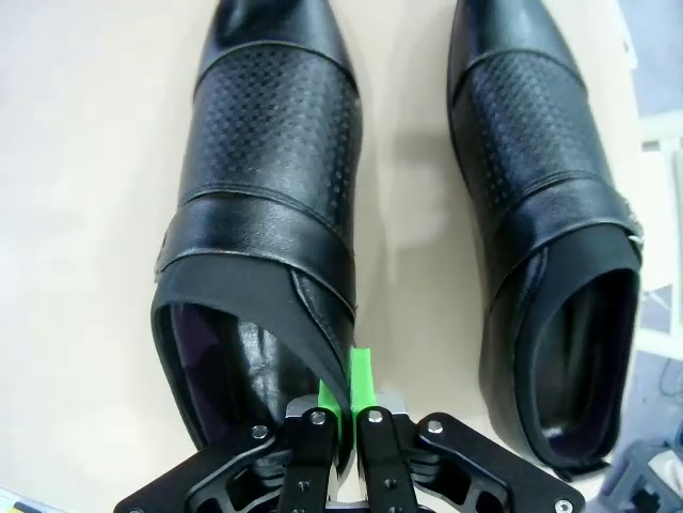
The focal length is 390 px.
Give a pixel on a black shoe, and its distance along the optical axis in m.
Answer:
(271, 161), 0.124 m

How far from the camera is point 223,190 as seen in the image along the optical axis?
120mm

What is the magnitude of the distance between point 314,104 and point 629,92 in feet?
0.732

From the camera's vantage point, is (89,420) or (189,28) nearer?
(189,28)

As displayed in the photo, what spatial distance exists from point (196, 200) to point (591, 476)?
0.204m

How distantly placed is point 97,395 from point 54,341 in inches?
2.12

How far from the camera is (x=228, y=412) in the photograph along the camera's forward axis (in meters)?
0.139

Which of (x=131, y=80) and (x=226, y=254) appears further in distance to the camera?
(x=131, y=80)

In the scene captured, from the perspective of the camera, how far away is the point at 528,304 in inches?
5.24

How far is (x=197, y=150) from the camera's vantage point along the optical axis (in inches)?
5.21

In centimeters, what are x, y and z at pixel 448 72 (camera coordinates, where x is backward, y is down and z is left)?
(-19.2, -10.7, -6.0)

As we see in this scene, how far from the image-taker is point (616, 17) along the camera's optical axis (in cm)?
18.4

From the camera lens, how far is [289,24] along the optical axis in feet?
0.474

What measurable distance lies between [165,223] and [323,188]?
0.134m

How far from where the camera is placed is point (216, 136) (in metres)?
0.130

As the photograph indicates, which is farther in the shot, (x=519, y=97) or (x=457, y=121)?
(x=457, y=121)

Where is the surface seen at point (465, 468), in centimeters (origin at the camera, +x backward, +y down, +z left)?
(-8.5, 5.1, -3.1)

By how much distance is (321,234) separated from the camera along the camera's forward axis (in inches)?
4.87
